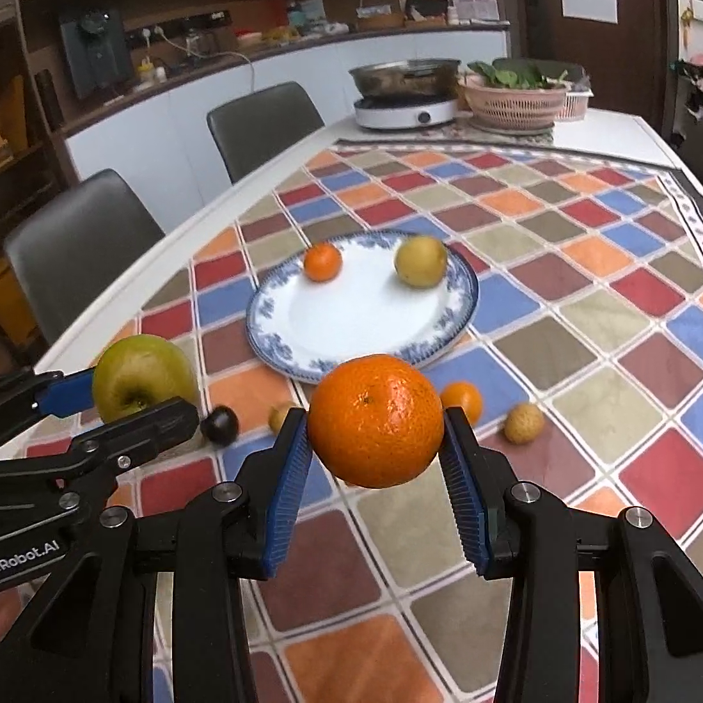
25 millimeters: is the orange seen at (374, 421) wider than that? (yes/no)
yes
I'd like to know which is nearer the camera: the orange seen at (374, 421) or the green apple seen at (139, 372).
orange
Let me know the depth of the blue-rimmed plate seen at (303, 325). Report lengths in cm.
35.5
